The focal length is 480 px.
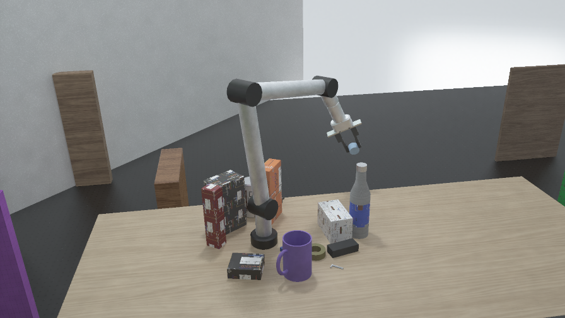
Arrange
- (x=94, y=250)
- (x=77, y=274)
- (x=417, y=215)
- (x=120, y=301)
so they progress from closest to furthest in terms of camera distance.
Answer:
(x=120, y=301)
(x=77, y=274)
(x=94, y=250)
(x=417, y=215)

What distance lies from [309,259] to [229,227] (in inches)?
12.92

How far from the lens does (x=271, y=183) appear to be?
1.463m

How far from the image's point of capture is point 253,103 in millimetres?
1188

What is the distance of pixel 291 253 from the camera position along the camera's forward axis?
48.08 inches

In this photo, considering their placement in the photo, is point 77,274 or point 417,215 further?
point 417,215

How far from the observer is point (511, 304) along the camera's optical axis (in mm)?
1158

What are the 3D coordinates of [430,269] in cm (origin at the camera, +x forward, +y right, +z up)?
(129.1, 40.0, -29.8)

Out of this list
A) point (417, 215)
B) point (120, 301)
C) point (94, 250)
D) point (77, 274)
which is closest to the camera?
point (120, 301)

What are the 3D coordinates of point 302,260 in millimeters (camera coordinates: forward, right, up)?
(1228, 51, -262)

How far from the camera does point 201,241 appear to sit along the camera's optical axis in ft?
4.717

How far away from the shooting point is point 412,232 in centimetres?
145.9

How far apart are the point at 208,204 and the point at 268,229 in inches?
7.37

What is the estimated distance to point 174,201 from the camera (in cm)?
285.2

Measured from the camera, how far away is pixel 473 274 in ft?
4.158

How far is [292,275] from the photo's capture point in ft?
4.093

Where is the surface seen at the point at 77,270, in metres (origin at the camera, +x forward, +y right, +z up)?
(1.318, -0.565, -0.307)

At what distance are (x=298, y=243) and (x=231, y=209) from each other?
0.266 m

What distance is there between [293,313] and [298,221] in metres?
0.421

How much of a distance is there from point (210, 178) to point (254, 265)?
1.029 ft

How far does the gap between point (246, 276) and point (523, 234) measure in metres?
0.841

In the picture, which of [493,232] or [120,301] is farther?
[493,232]
